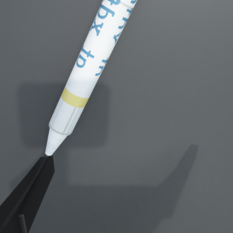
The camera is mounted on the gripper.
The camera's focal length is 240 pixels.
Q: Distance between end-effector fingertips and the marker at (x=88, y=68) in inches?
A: 2.4
